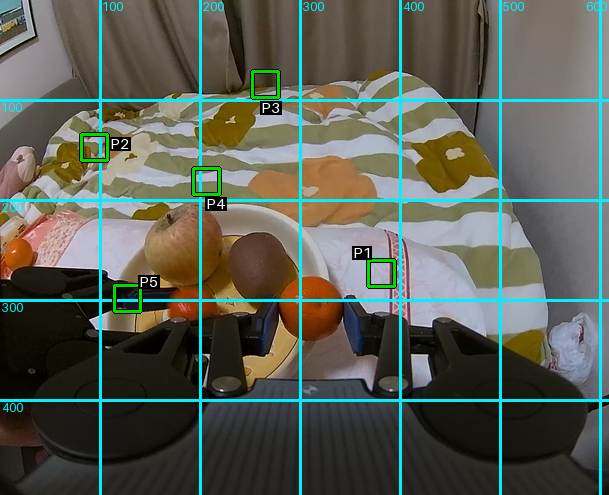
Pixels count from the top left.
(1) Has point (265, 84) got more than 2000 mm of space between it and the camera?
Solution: No
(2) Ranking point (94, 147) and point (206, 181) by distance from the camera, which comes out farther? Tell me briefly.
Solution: Depth comparison of point (94, 147) and point (206, 181): the farther is point (94, 147).
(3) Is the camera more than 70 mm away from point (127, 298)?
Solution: Yes
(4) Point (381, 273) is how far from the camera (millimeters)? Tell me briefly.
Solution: The camera sees point (381, 273) at a depth of 244 mm.
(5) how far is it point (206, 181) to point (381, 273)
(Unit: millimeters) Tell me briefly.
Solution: In the real scene, point (206, 181) and point (381, 273) are separated by 578 mm, point to point.
